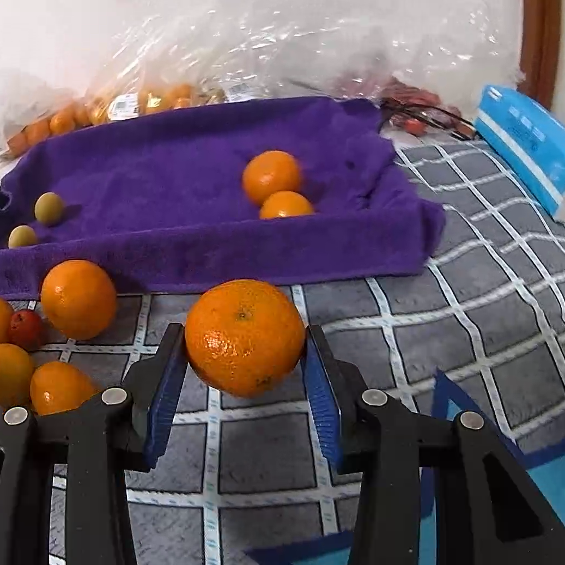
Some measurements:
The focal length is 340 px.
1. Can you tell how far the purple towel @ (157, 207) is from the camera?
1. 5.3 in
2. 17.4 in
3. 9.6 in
3
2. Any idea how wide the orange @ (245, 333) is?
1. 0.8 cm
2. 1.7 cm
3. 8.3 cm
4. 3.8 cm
4
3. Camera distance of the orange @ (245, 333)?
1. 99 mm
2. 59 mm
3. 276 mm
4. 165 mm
1
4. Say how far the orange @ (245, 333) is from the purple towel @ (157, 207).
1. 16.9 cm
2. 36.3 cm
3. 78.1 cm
1
